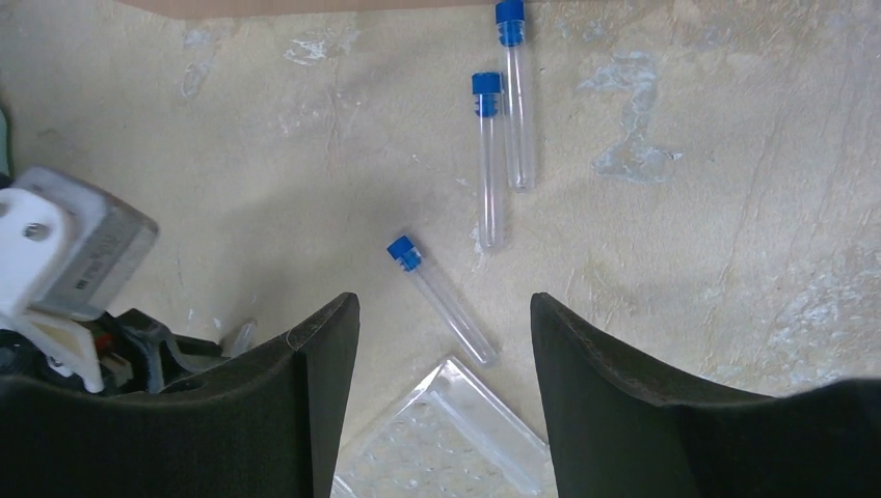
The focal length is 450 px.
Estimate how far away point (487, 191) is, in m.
0.23
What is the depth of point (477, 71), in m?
0.21
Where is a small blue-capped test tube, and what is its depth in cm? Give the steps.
Location: (484, 80)
Edge pixels: (486, 72), (494, 248)
Apparent size = sqrt((494 - 486)^2 + (248 - 72)^2) = 176 px
True size ≈ 8.5 cm
Distance from the camera = focal length * true size / apparent size = 450 * 8.5 / 176 = 21.7 cm
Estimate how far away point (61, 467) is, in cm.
3.9
